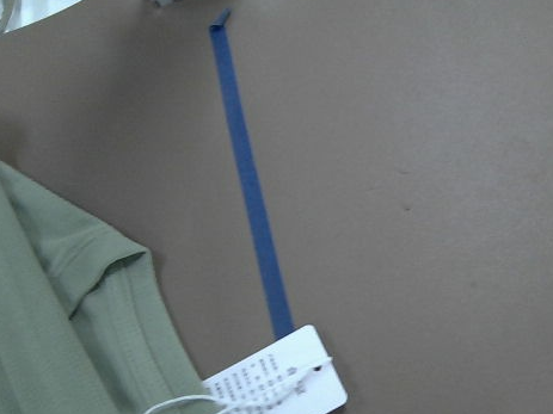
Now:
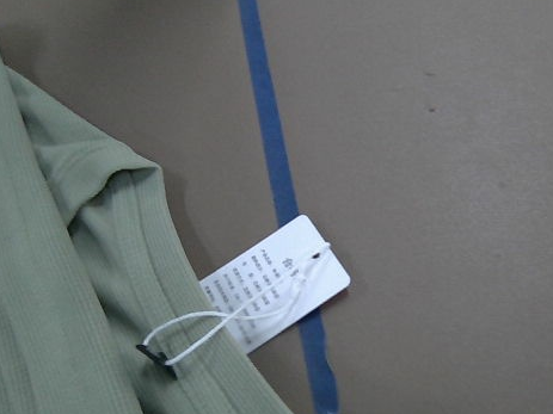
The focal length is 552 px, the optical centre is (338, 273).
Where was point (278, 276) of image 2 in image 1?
[281, 380]
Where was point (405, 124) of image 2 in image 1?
[384, 225]
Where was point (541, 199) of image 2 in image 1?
[510, 300]
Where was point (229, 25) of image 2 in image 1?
[211, 120]
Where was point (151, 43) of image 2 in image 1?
[135, 139]
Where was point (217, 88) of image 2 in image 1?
[204, 188]
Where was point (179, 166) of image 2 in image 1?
[174, 270]
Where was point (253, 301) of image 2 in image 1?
[254, 407]
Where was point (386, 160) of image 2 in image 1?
[368, 262]
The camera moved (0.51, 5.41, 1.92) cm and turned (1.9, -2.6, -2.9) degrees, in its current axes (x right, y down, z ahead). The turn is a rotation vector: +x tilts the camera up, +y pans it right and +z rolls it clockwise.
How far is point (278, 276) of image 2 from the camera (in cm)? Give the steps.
In image 1: (281, 380)
Lens distortion: small
Corrected for the turn = (281, 380) rotated by (-1.9, 2.6, 2.9) degrees = (300, 396)
Disparity in y = 396 − 276 = 120 px
Pixels from centre = 396 − 273 = 123 px
Depth = (focal length × move down − pixels from centre × move ahead) ÷ disparity = (552 × 5.41 − 123 × 1.92) ÷ 120 = (2986.32 − 236.16) ÷ 120 = 2750.16 ÷ 120 = 22.9 cm
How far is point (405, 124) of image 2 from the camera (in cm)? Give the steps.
In image 1: (384, 225)
Lens distortion: small
Corrected for the turn = (384, 225) rotated by (-1.9, 2.6, 2.9) degrees = (411, 246)
Disparity in y = 246 − 124 = 122 px
Pixels from centre = 246 − 273 = -27 px
Depth = (focal length × move down − pixels from centre × move ahead) ÷ disparity = (552 × 5.41 − (-27) × 1.92) ÷ 122 = (2986.32 − (-51.84)) ÷ 122 = 3038.16 ÷ 122 = 24.9 cm
